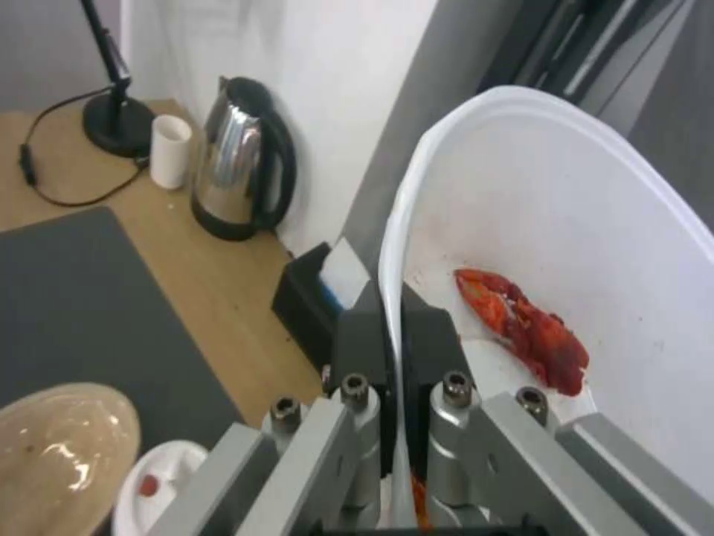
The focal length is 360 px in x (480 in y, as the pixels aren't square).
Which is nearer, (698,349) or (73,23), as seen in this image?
(698,349)

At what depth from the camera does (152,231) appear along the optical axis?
27.28 inches

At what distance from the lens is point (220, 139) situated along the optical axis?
2.189ft

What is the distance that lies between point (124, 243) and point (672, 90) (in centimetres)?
154.6

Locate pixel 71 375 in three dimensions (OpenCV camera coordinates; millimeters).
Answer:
(-408, 111, 507)

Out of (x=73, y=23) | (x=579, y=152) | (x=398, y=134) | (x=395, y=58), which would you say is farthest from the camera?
(x=73, y=23)

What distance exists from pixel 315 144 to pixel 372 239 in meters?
0.240

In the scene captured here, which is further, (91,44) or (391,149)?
(91,44)

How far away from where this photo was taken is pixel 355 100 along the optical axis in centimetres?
64.1

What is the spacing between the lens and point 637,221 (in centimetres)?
19.1

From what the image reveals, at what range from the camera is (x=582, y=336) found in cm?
21.7

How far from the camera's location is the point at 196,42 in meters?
0.865

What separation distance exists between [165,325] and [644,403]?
25.03 inches

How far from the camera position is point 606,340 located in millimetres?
210

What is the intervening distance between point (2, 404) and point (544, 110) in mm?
640

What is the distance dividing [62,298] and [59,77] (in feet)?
2.450

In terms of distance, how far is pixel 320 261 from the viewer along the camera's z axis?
72.6 centimetres

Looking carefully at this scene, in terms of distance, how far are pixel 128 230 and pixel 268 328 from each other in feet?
0.964

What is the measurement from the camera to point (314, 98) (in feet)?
2.276

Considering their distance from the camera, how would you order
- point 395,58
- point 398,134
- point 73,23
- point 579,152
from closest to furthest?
1. point 579,152
2. point 395,58
3. point 398,134
4. point 73,23

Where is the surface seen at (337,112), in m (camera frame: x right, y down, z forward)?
(-0.040, -0.220, 0.670)

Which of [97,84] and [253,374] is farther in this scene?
[97,84]

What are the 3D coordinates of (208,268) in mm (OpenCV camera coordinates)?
(-297, -3, 711)
